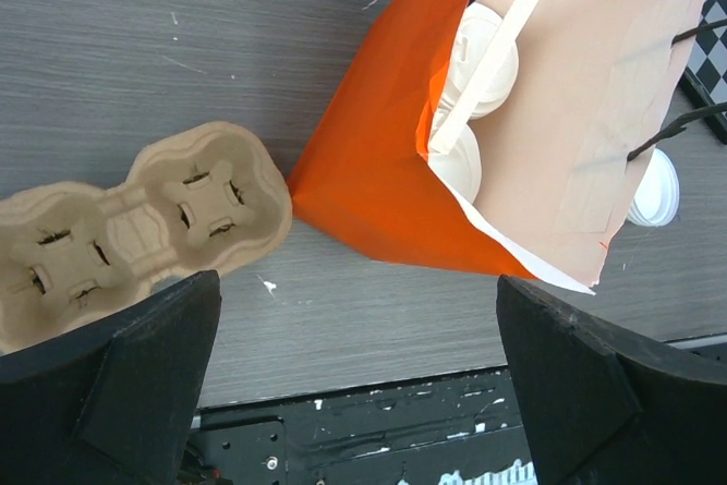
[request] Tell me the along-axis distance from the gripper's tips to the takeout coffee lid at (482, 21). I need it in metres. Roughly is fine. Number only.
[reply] 0.27
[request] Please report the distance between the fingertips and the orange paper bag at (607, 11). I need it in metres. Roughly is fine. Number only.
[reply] 0.27
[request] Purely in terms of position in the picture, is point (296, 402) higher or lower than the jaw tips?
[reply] lower
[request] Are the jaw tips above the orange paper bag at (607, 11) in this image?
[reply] no
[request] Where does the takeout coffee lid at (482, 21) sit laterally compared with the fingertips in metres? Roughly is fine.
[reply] right: 0.09
